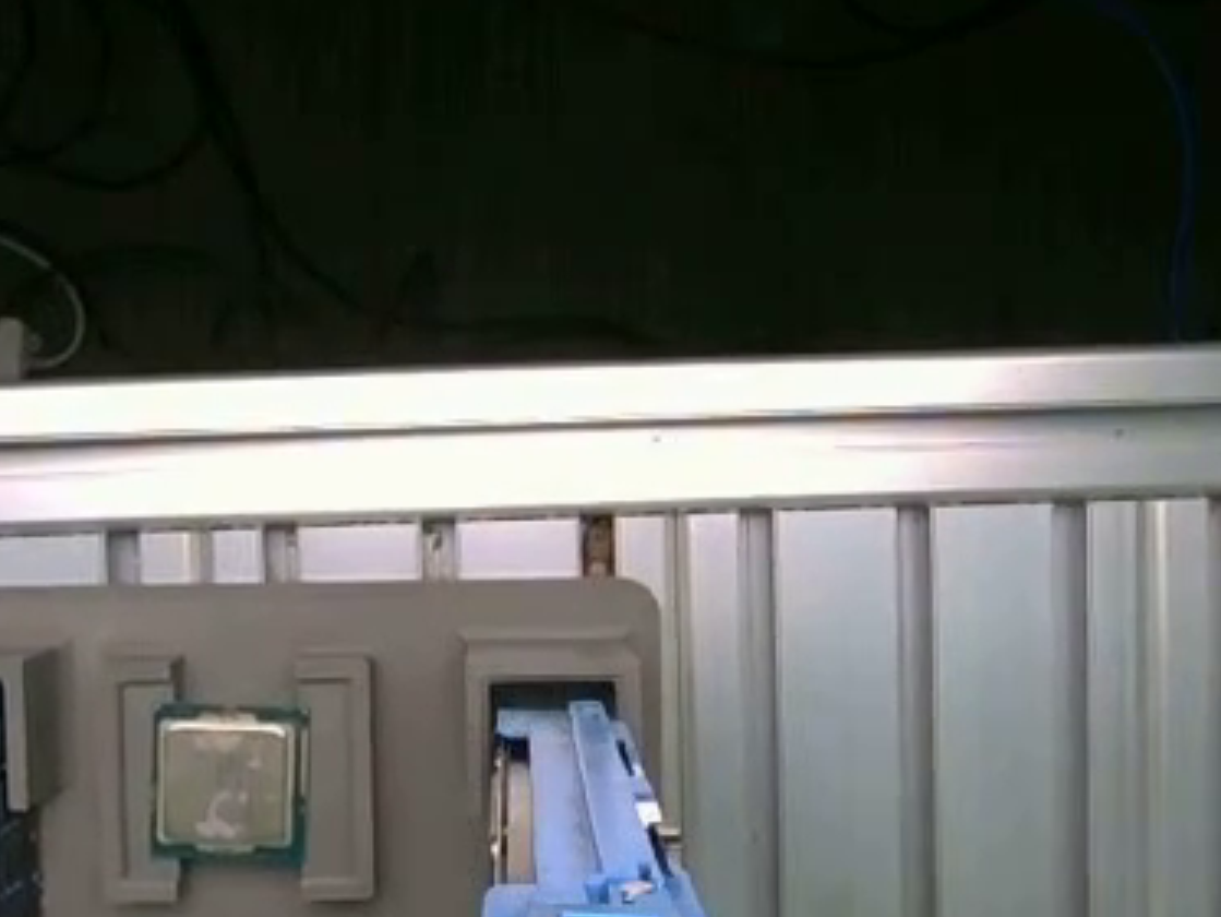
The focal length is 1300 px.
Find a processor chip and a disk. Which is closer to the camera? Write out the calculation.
Processor chip: at (224, 787), depth ≈ 31.0 cm
Disk: at (571, 781), depth ≈ 20.3 cm
Compare the depths: 20.3 < 31.0
Answer: disk
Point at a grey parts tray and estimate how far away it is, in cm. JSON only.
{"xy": [404, 633], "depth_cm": 32.1}
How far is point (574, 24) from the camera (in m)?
1.138
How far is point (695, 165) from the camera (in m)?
1.146
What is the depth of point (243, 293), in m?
1.149
